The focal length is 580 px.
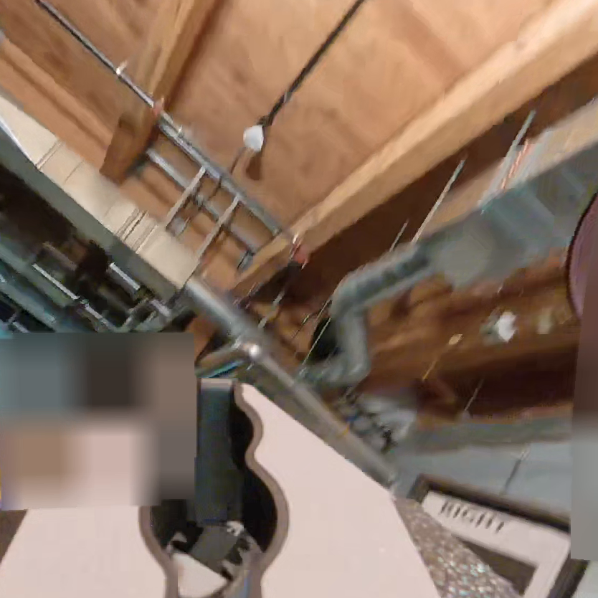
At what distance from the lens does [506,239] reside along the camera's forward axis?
245.3 centimetres

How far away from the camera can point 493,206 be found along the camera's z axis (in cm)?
237.1

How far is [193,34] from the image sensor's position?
3.362 m

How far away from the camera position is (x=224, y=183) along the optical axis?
441.4 centimetres

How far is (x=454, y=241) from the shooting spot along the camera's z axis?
8.498ft

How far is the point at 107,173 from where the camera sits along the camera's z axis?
4.291 metres
